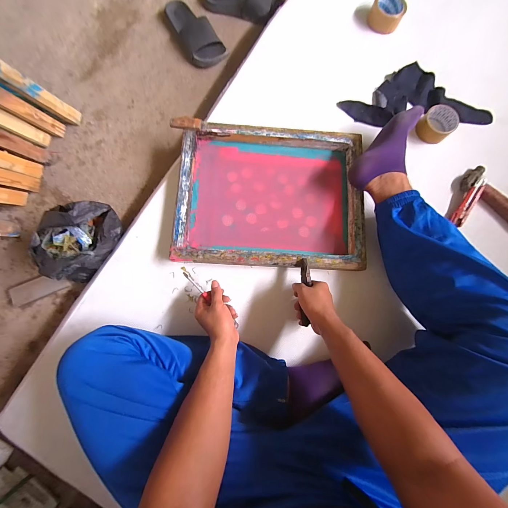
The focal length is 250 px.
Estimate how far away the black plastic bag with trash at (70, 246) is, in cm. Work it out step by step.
Edge pixels: (32, 238), (120, 238)
Real size ≈ 20.7 cm
Size in the image = 120 - 32 = 88 px
Depth = focal length * real size / size in the image = 250 * 20.7 / 88 = 58.8 cm
